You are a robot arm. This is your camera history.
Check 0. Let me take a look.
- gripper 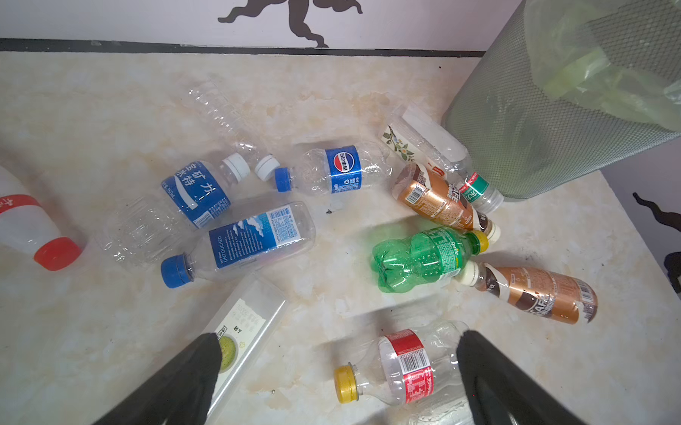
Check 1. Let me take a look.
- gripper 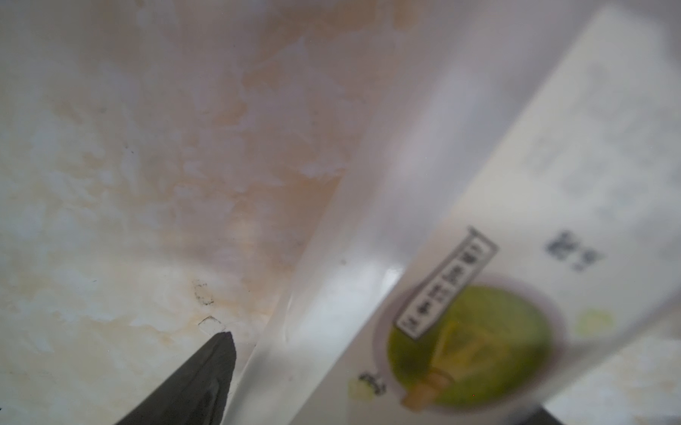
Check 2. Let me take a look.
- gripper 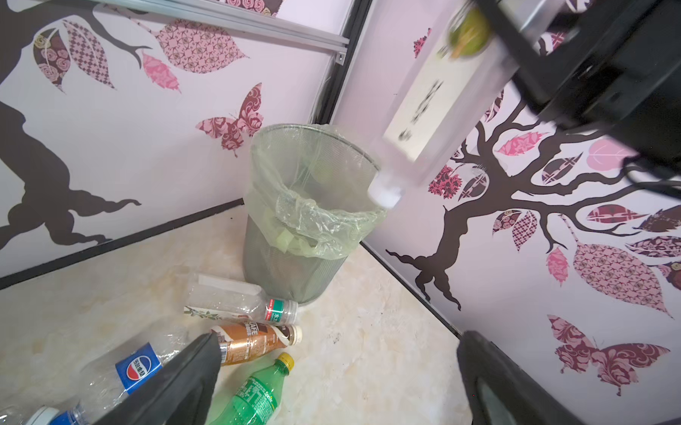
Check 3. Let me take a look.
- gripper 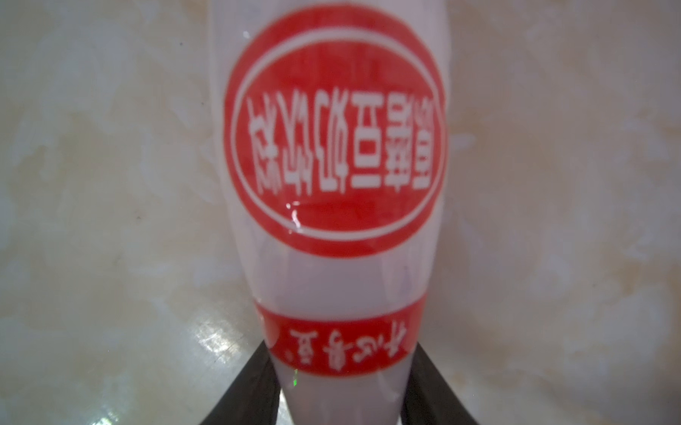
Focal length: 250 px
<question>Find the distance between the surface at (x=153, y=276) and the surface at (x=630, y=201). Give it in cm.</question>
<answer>18.8 cm.</answer>
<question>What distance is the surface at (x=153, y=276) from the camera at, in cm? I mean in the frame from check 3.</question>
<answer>9.8 cm.</answer>
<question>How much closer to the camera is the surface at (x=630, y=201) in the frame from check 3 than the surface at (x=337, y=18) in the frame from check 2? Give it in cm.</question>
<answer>51.7 cm.</answer>
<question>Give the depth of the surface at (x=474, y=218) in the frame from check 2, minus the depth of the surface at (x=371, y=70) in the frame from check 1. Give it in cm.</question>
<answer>54.3 cm.</answer>
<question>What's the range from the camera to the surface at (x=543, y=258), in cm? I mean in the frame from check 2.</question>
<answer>56.2 cm.</answer>
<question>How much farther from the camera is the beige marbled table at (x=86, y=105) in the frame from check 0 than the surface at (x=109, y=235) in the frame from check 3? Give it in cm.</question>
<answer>24.3 cm.</answer>
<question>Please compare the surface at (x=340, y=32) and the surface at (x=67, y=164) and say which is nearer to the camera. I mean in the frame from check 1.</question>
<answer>The surface at (x=340, y=32).</answer>
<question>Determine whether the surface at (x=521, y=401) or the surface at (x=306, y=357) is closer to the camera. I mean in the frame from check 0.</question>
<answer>The surface at (x=521, y=401).</answer>
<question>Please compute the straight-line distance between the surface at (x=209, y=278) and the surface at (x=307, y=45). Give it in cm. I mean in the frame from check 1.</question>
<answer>10.3 cm.</answer>
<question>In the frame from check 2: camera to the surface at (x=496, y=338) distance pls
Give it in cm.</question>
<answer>68.5 cm.</answer>
